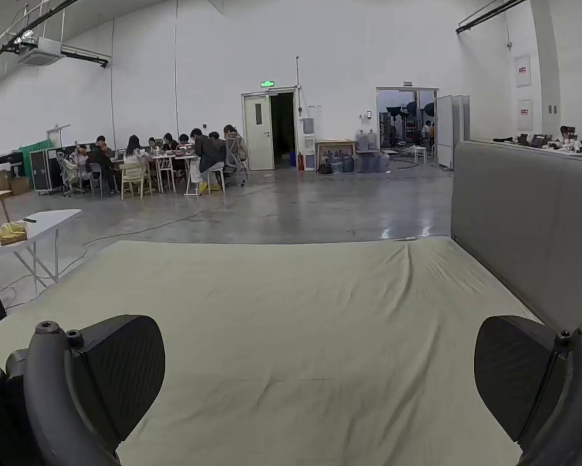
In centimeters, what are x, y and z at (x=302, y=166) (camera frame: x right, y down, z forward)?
(26.7, -164.6, 681.0)

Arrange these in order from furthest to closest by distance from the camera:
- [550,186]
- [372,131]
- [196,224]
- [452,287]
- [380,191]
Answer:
[372,131] → [380,191] → [196,224] → [452,287] → [550,186]

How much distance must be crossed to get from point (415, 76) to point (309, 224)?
533.4cm

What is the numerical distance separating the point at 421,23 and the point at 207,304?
7.753m

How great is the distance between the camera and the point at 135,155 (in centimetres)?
472.3

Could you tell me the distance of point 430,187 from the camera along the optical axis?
4452mm

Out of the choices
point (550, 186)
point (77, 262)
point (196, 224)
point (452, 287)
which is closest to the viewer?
point (550, 186)

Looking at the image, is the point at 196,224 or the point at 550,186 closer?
the point at 550,186

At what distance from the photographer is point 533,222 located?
64.9 centimetres

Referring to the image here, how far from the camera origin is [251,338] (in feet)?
2.642

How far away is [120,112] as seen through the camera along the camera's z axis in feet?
22.578

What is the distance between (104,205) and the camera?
15.035 ft

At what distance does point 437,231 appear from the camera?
107.47 inches

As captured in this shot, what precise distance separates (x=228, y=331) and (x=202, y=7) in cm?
819.4

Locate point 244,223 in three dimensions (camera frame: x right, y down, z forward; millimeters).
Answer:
(-579, -112, 3428)

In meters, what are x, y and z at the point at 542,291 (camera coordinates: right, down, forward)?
(0.754, 0.222, 0.613)

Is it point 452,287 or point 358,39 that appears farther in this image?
point 358,39

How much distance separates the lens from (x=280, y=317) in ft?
2.927

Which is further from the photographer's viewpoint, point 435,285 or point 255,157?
point 255,157

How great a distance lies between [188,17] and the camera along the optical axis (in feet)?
18.823

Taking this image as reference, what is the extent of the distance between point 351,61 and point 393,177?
314.9 cm

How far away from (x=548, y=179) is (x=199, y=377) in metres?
1.102

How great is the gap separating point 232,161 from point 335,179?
2.149m
